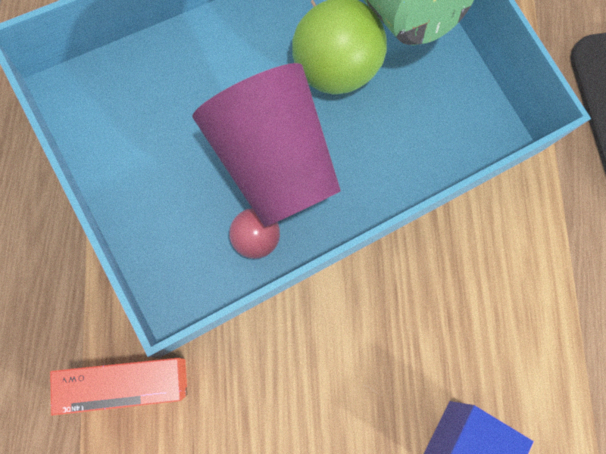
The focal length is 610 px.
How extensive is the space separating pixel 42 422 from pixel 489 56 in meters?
0.480

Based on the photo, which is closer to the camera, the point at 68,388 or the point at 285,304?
the point at 68,388

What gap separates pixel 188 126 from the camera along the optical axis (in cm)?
51.5

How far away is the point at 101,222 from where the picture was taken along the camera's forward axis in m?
0.488

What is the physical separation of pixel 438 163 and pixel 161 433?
31.8 cm

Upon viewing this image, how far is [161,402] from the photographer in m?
0.387

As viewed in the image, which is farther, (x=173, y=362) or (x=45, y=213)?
(x=45, y=213)

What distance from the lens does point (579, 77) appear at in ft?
1.874

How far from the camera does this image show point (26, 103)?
428 mm

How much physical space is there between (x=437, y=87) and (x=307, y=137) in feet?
0.617

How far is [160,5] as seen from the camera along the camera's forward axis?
0.510 metres

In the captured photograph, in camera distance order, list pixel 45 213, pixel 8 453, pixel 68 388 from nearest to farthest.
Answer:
1. pixel 68 388
2. pixel 8 453
3. pixel 45 213

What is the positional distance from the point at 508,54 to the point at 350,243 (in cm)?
23.5

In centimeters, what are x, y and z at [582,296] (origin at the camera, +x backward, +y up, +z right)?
(-53.2, -6.0, 24.2)

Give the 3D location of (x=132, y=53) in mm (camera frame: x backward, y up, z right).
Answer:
(-523, 148, -145)

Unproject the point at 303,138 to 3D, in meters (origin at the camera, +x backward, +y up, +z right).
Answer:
(-0.421, 0.061, 0.000)

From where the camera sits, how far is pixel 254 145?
415 mm

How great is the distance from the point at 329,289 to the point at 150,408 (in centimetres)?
16.6

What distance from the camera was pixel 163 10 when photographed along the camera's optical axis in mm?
518

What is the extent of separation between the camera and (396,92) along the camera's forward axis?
54.7 centimetres

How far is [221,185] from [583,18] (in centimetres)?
39.0

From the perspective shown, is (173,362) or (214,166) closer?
(173,362)

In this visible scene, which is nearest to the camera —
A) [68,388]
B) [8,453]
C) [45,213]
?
[68,388]
